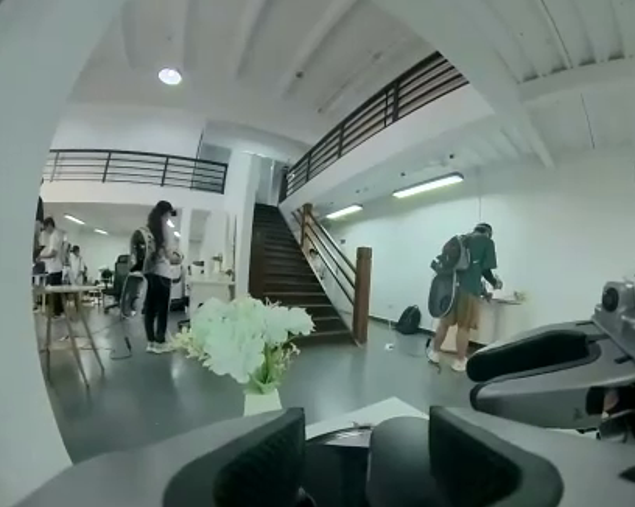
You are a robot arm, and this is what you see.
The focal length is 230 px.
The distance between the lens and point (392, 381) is 1.78 m.
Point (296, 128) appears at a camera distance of 6.78 m.
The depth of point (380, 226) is 4.68 m.
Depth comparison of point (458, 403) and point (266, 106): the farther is point (266, 106).
